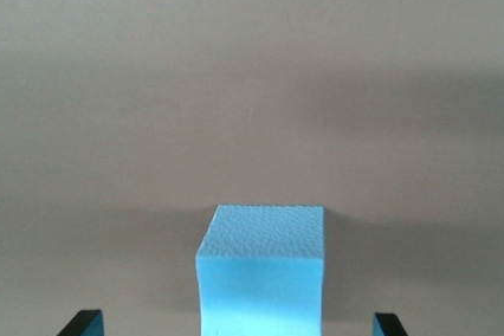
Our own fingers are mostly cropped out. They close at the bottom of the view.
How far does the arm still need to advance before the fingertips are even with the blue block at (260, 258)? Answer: 4.0 cm along the approach axis.
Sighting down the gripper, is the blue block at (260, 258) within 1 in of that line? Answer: Yes
